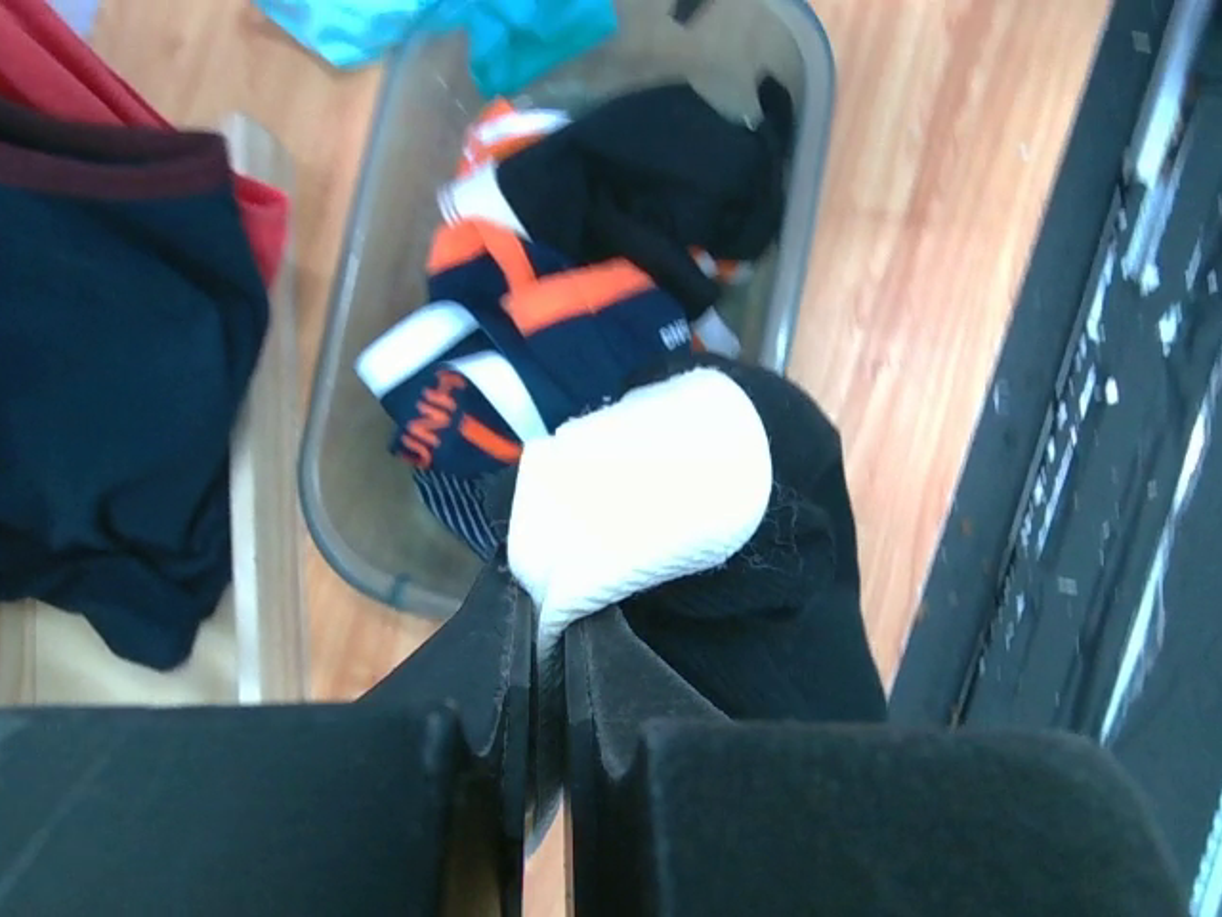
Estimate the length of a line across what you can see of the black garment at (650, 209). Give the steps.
True size: about 13.3 cm
Edges: (569, 256), (793, 128)
Apparent size = sqrt((793 - 569)^2 + (256 - 128)^2) = 258 px
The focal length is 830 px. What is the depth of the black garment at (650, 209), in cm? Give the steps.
Depth = focal length * true size / apparent size = 830 * 13.3 / 258 = 42.8 cm
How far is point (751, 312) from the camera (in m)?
0.46
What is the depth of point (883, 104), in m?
0.48
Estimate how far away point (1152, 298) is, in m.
0.43
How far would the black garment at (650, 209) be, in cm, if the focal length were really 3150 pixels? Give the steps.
Depth = focal length * true size / apparent size = 3150 * 13.3 / 258 = 162.4 cm
